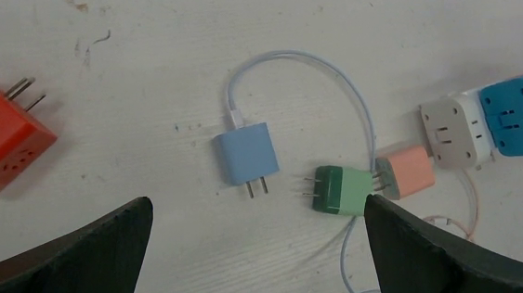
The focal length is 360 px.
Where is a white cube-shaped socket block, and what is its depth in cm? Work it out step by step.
Position in the image: (457, 132)
Opposite edges: (447, 97), (468, 167)
Apparent size = √((468 − 447)² + (167 − 97)²) = 73 px
Real size ≈ 6.4 cm
Distance from the camera = focal length × real size ÷ apparent size = 360 × 6.4 ÷ 73 = 31.6 cm
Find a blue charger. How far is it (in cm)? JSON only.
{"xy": [247, 153], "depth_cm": 28.3}
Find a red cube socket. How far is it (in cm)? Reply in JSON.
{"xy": [11, 139], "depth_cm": 20.7}
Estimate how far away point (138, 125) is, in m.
0.28
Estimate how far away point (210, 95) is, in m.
0.31
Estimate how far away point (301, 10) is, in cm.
34.3
